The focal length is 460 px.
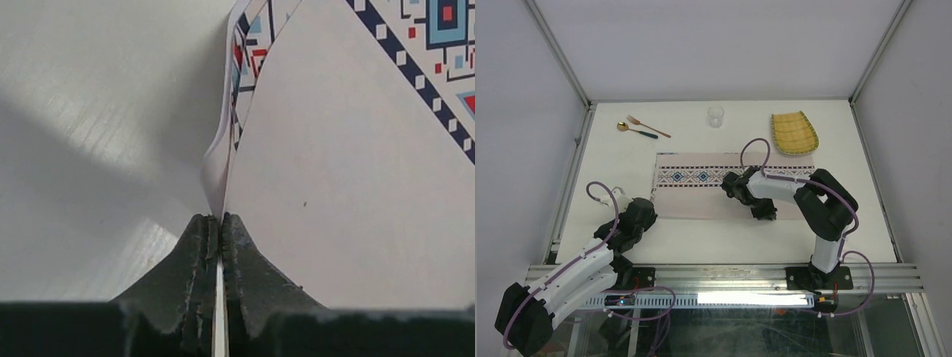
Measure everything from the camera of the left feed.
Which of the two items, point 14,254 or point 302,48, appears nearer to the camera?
point 14,254

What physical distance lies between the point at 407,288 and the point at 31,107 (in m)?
0.207

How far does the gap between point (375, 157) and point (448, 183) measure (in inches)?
2.32

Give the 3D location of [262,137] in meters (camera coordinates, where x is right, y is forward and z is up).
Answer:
(0.010, 0.187, 0.016)

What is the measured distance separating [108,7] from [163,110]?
0.039 meters

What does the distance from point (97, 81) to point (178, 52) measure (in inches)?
1.23

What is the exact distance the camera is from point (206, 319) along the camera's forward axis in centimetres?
7.1

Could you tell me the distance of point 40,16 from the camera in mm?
139

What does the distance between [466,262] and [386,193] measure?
0.085 meters

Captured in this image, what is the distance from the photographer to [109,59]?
152 millimetres

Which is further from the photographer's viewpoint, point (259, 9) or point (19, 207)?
point (259, 9)

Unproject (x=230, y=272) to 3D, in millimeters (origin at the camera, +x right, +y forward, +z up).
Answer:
(-2, 95, -19)

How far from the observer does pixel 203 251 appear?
0.107 meters

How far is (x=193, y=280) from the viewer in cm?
9.0

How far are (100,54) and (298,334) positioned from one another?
0.137 metres

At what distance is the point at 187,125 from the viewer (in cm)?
17.0

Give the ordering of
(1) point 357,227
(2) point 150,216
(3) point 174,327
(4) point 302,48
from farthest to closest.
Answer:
(1) point 357,227 → (4) point 302,48 → (2) point 150,216 → (3) point 174,327

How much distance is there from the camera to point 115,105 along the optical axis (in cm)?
15.5

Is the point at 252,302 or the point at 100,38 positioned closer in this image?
the point at 252,302

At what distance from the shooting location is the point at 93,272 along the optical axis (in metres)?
0.160

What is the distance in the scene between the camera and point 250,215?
0.190 meters

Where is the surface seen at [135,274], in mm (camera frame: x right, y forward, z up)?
(-38, 168, -35)

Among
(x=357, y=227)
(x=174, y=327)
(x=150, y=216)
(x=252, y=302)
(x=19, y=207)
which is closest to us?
(x=174, y=327)
